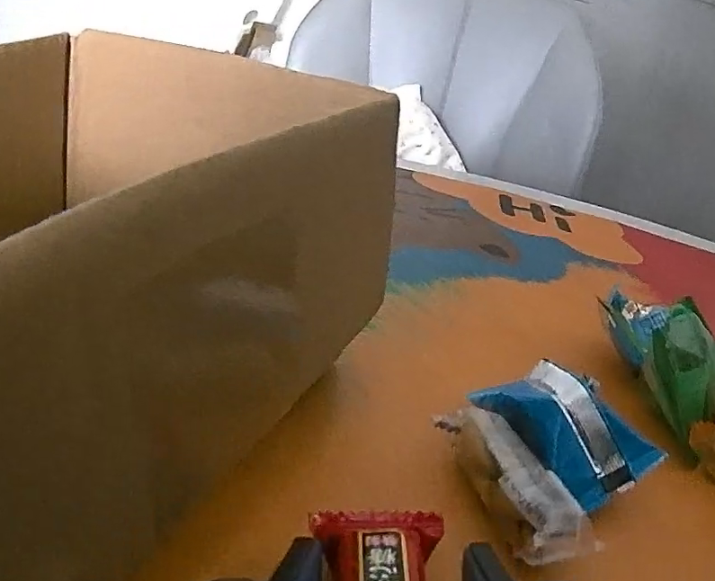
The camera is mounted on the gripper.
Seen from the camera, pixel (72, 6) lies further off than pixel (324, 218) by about 1801mm.
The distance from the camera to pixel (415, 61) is 1013mm.
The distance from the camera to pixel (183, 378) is 129mm.
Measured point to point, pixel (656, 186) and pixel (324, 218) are 1933mm apart.
